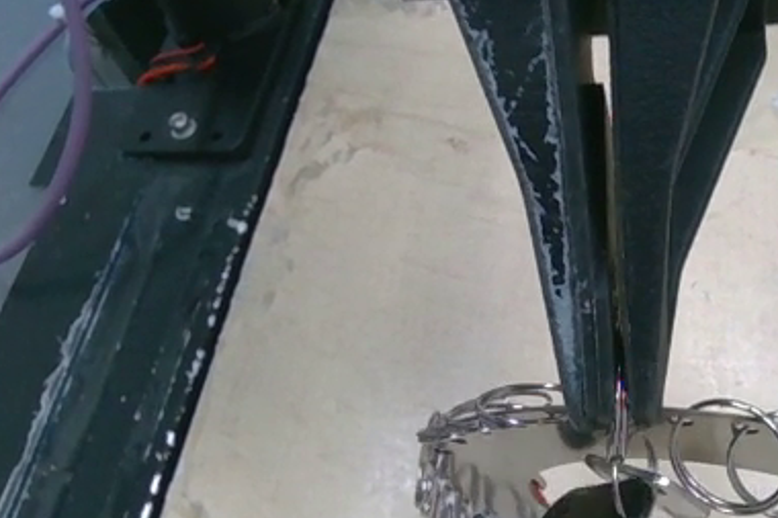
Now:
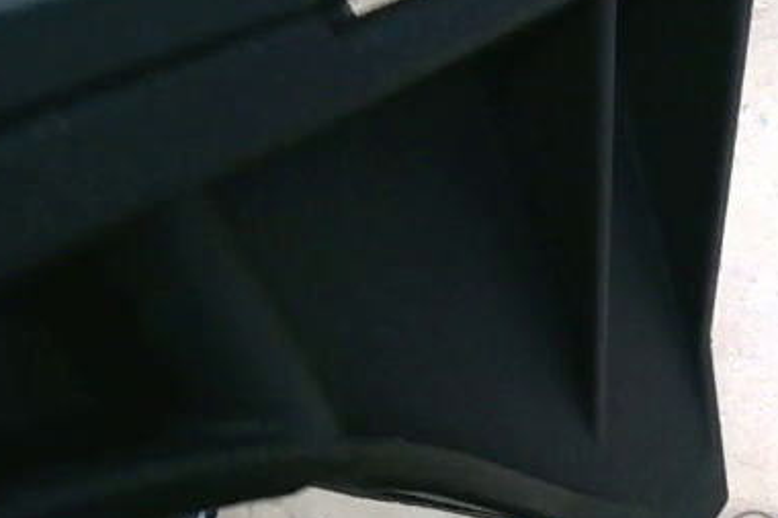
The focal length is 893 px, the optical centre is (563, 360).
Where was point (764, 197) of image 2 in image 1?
[701, 357]
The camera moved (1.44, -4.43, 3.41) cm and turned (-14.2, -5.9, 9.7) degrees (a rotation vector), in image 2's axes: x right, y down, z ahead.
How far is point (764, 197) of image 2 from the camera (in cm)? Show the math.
Match in image 1: (701, 357)
Lens distortion: small
Without the rotation = (701, 357) rotated by (14.2, 5.9, -9.7) degrees = (782, 96)
Parallax in y = 96 - 197 = -101 px
Pixels from centre = 96 - 360 = -264 px
Depth = (focal length · move down - pixels from centre · move ahead) / parallax = (893 · (-4.43) - (-264) · 3.41) / (-101) = (-3955.99 - (-900.24)) / (-101) = -3055.75 / (-101) = 30.3 cm
